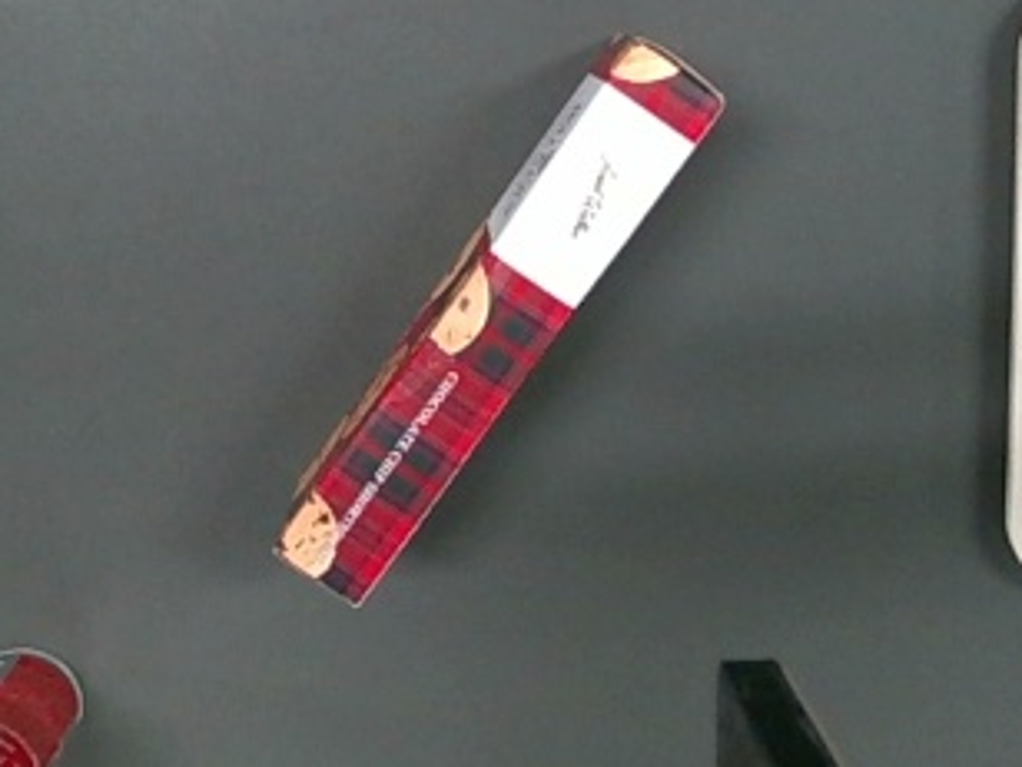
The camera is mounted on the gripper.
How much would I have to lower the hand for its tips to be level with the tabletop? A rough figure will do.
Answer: approx. 39 cm
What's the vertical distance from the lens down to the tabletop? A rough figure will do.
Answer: approx. 54 cm
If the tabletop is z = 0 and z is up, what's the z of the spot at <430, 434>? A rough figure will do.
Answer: approx. 8 cm
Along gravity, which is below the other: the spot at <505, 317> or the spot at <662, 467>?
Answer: the spot at <662, 467>
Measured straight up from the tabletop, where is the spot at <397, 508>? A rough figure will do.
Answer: approx. 8 cm
